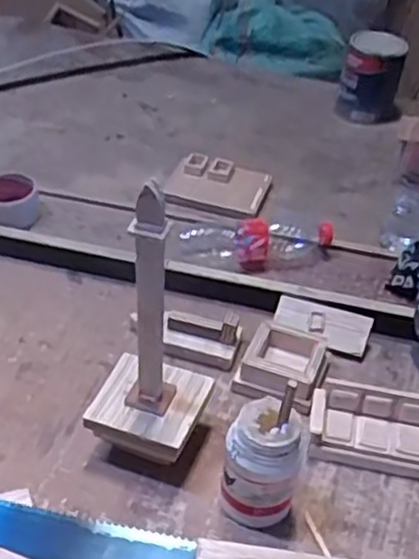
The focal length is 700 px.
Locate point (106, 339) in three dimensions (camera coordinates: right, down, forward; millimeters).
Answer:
(-141, 82, 947)

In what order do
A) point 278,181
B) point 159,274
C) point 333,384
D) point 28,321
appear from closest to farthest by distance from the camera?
1. point 159,274
2. point 333,384
3. point 28,321
4. point 278,181

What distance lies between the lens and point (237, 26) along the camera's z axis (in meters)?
1.748

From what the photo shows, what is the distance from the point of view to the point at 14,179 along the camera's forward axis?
109.8 cm

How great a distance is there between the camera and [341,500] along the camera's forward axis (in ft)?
2.513

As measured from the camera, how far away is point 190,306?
1.009m

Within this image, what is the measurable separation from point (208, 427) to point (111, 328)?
215 mm

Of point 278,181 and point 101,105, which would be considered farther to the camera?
point 101,105

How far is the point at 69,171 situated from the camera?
50.25 inches

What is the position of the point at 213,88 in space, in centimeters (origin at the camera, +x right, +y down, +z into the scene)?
(0.3, -38.2, 155.7)

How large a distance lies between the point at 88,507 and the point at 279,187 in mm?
729

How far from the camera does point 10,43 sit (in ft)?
5.478

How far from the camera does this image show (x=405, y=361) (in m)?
0.949

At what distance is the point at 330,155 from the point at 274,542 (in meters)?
0.833

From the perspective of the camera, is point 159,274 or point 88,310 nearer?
point 159,274

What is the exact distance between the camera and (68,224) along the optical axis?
109.9cm

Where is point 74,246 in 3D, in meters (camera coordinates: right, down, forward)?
(-0.196, -0.043, 1.029)

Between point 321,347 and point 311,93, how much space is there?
0.795 metres

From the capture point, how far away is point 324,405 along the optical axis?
32.97 inches

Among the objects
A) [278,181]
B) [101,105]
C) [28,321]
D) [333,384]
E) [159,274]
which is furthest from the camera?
[101,105]

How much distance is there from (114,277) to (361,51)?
68.9 centimetres

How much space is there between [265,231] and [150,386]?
36.9 cm
